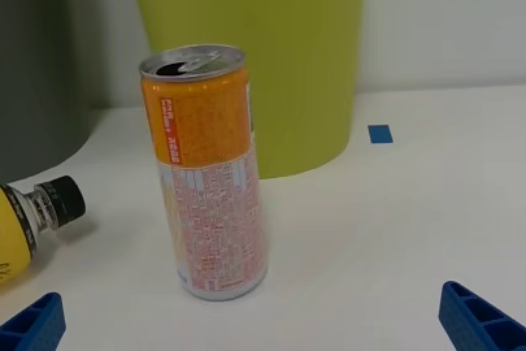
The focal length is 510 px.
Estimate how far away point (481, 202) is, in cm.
35.1
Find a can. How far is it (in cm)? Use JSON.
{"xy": [199, 115], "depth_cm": 23.0}
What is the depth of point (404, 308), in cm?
27.0
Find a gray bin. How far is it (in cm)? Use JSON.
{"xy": [11, 89], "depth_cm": 41.3}
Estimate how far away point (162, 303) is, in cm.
28.9
